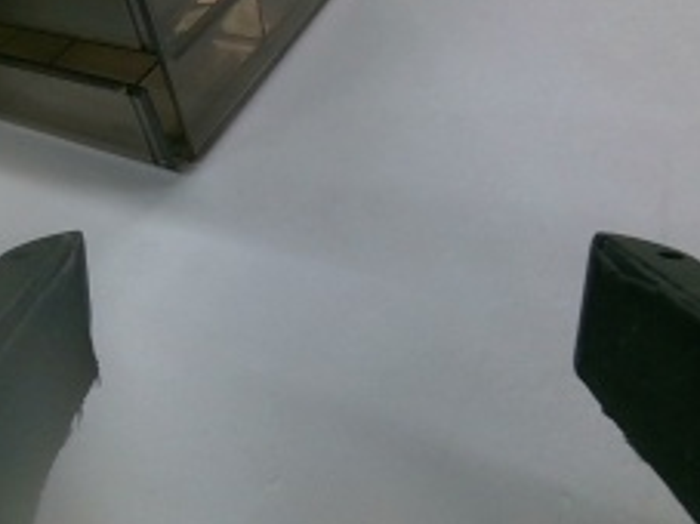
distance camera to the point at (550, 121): 19.6 centimetres
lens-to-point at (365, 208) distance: 18.2 centimetres
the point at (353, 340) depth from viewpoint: 15.8 centimetres
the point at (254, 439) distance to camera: 14.5 centimetres
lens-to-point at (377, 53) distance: 22.1 centimetres
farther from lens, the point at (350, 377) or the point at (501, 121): the point at (501, 121)
